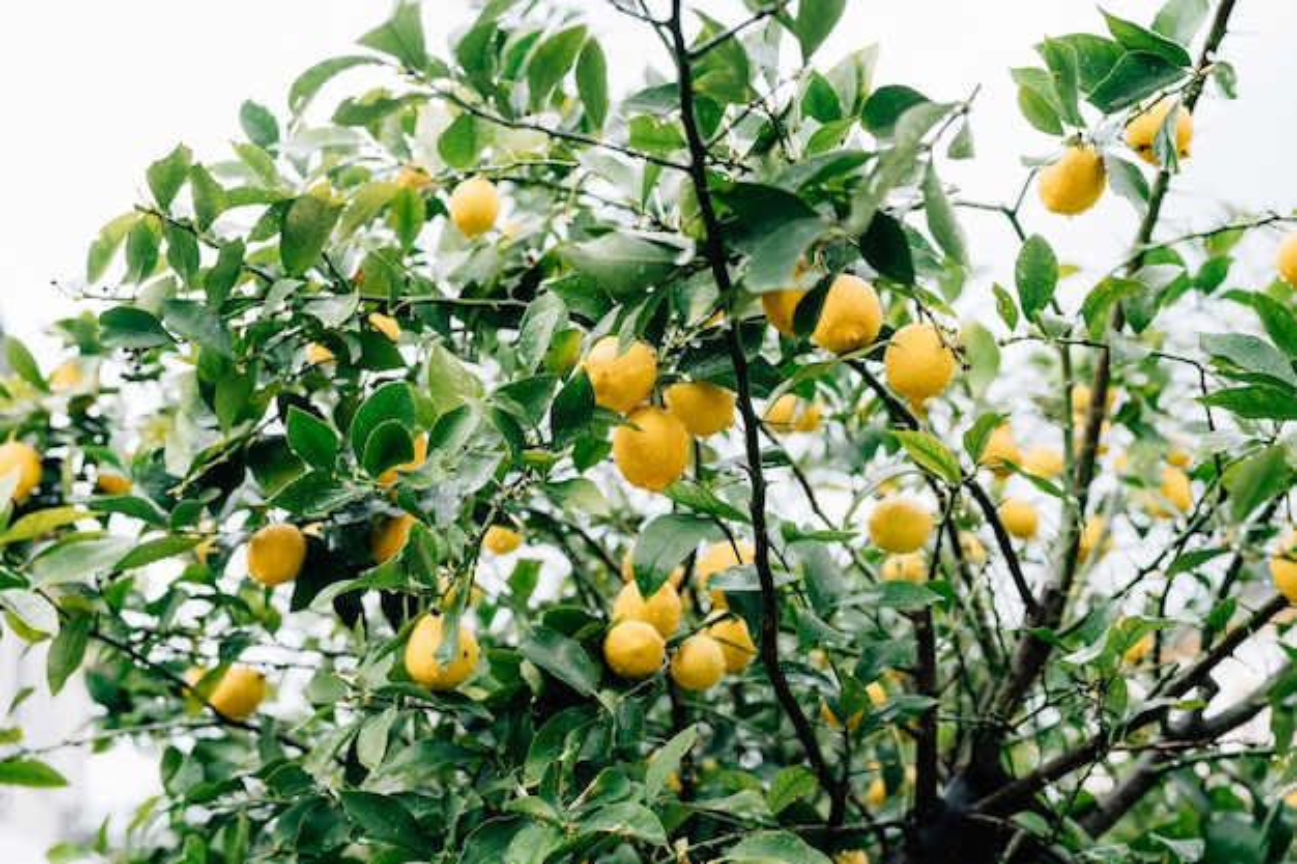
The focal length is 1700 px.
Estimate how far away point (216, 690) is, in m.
2.06
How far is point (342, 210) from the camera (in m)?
1.60
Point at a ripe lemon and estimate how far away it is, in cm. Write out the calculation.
Pixel: (651, 448)
Endpoints: (649, 405), (653, 490)
Span in the image = sqrt((653 - 649)**2 + (490 - 405)**2) = 85 px
Actual span ~ 6.9 cm
Depth = focal length * actual span / span in the image = 1700 * 6.9 / 85 = 138.0 cm
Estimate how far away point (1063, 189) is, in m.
1.59
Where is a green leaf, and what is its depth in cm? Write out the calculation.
Pixel: (386, 821)
Endpoints: (338, 792), (436, 852)
Span in the image = sqrt((436 - 338)**2 + (852 - 792)**2) = 115 px
Actual span ~ 10.1 cm
Depth = focal length * actual span / span in the image = 1700 * 10.1 / 115 = 149.3 cm
